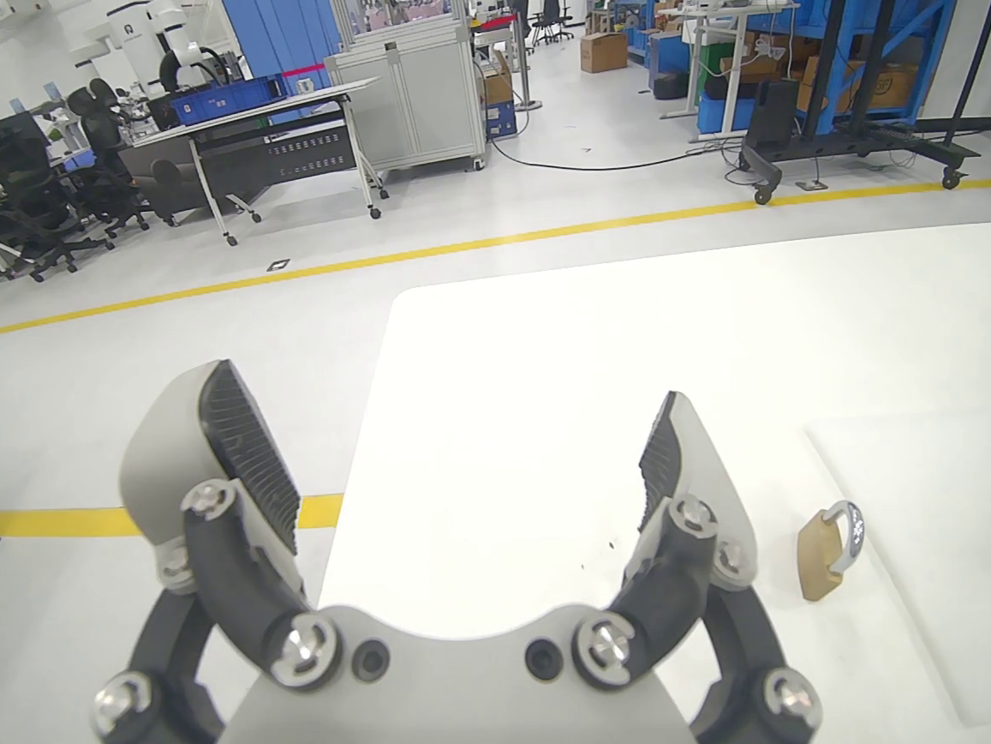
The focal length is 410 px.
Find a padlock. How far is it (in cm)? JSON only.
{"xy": [828, 555], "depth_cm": 21.8}
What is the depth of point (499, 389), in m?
0.393
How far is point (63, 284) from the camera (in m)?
2.913
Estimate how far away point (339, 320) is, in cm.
184.0
